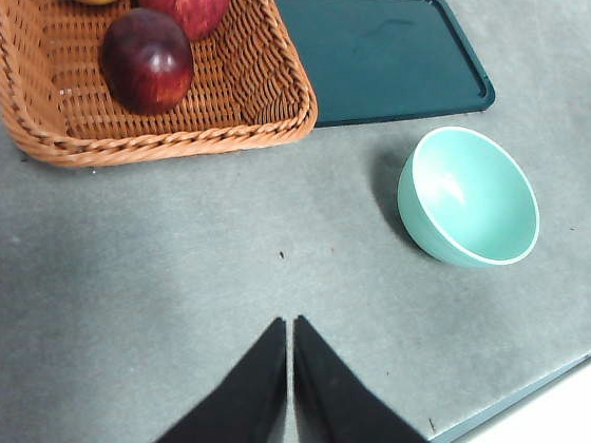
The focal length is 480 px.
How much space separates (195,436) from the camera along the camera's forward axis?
2.88 inches

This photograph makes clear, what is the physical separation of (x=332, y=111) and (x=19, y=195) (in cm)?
25.7

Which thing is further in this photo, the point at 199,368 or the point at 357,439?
the point at 199,368

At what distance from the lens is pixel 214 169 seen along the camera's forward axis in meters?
0.360

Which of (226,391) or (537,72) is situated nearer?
(226,391)

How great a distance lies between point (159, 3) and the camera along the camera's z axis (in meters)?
0.333

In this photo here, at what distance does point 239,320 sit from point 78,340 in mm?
97

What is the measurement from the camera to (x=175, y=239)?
326 millimetres

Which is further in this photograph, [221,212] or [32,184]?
[221,212]

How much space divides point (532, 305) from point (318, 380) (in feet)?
1.311

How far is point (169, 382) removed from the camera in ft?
0.947

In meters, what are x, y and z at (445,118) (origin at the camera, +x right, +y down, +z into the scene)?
(0.154, -0.105, 0.491)

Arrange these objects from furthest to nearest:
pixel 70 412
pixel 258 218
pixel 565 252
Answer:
1. pixel 565 252
2. pixel 258 218
3. pixel 70 412

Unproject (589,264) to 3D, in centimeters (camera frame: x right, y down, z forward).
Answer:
(29.1, 4.2, 48.1)

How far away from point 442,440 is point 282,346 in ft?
0.953

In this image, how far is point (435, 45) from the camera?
0.529 m

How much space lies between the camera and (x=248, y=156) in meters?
0.377

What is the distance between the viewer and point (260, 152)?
0.383 meters

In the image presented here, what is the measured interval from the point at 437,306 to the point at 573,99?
378mm

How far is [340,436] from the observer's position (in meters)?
0.073

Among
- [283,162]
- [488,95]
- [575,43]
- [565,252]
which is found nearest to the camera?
[283,162]

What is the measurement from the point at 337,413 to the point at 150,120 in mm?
309

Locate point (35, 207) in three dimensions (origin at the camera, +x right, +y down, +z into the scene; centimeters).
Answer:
(-16.2, -0.9, 29.9)
